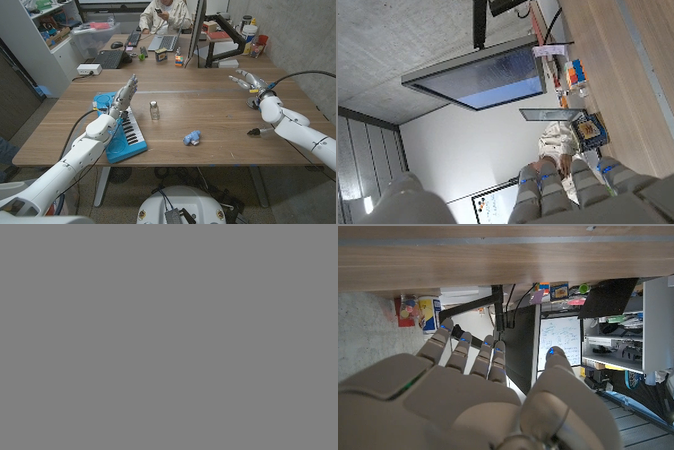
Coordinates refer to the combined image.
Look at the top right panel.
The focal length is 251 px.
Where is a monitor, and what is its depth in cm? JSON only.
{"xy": [481, 77], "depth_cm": 73.9}
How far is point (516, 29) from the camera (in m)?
1.736
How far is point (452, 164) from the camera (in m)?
2.459
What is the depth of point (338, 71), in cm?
156.5
